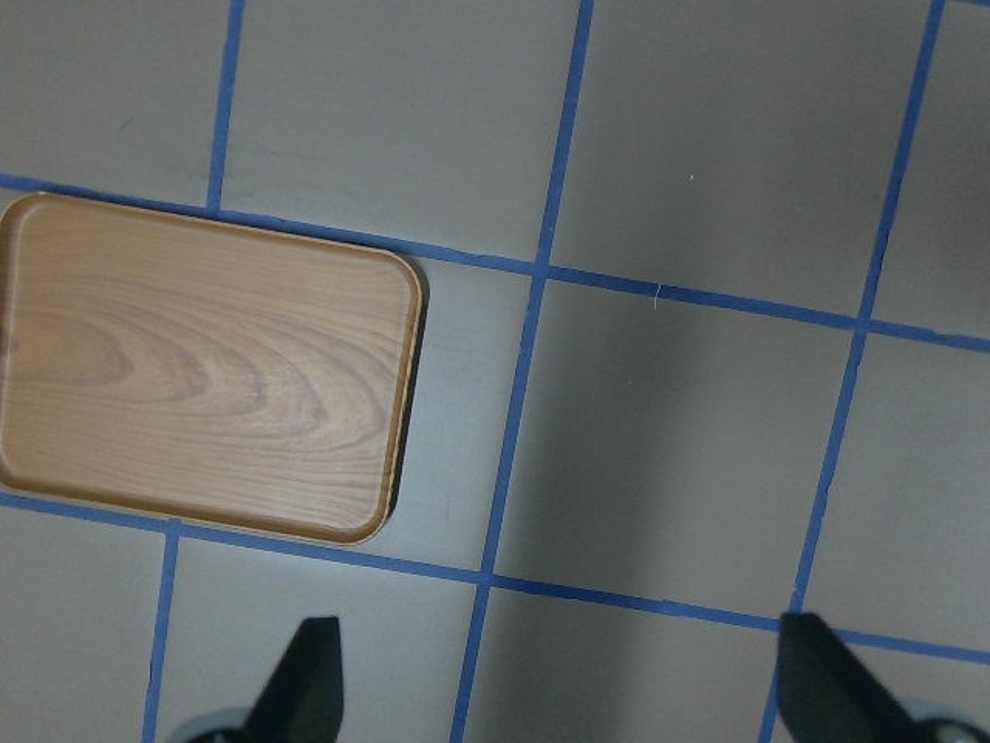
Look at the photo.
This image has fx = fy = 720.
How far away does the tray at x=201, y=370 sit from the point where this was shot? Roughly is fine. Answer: I'd say 0.53 meters.
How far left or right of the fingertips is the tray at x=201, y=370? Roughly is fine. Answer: Close to 0.23 meters left.
